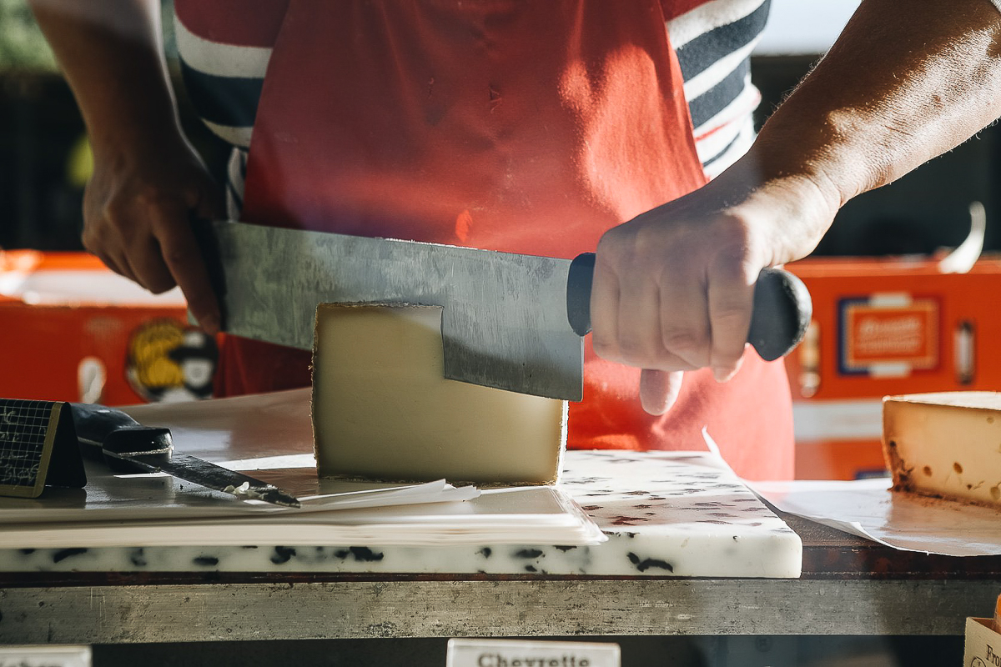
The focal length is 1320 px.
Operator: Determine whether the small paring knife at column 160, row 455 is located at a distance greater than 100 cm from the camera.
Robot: nope
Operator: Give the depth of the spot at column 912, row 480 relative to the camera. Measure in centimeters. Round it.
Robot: Close to 81 cm.
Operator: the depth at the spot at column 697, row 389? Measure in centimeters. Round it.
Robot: Estimated at 99 cm.
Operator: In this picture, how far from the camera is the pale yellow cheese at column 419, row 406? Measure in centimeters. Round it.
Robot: Estimated at 77 cm.
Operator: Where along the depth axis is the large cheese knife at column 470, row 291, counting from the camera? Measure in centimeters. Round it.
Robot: The camera is 77 cm from the large cheese knife at column 470, row 291.
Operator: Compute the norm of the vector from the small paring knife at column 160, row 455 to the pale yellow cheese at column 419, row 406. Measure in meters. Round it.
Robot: Approximately 0.15 m.
